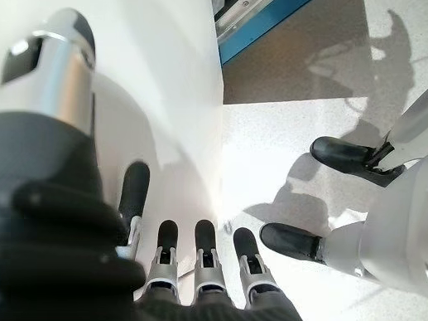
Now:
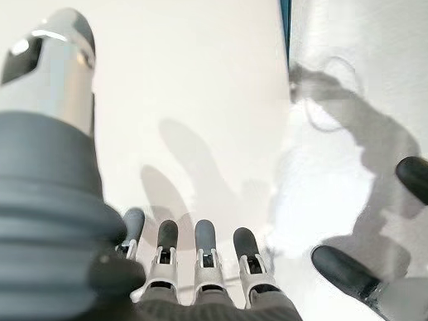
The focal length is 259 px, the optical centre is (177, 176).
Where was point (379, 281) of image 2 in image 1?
[319, 238]
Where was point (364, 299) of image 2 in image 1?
[314, 259]
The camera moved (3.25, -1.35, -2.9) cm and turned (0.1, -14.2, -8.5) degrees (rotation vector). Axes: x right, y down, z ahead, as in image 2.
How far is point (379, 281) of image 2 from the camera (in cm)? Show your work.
In image 1: (319, 238)
Lens distortion: too large to triangulate
Depth by eye ≈ 51.8 cm
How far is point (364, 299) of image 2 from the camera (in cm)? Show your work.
In image 1: (314, 259)
Lens distortion: too large to triangulate
Depth by eye ≈ 50.6 cm
